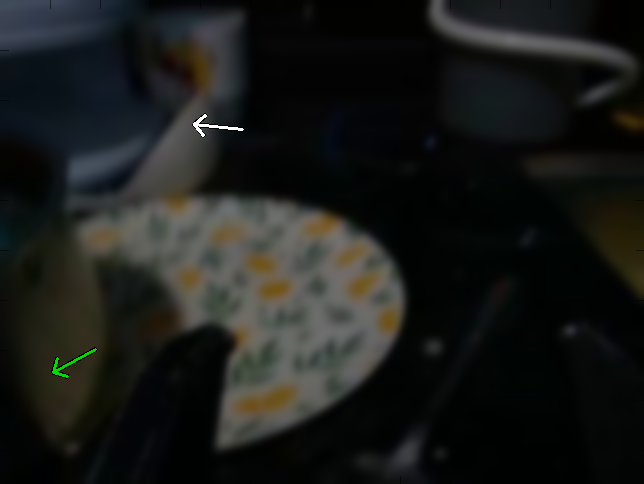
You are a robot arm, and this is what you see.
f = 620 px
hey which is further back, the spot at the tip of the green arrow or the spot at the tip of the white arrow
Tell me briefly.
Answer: The spot at the tip of the white arrow lies farther out.
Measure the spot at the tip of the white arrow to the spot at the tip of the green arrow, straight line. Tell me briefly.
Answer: Roughly 18.9 cm.
